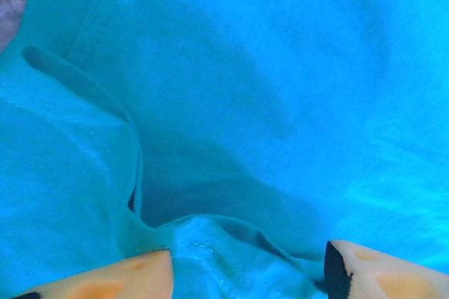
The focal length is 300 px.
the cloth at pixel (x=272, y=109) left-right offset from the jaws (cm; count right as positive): 0.9
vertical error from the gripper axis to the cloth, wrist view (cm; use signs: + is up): 3.4
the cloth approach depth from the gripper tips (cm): 4.0
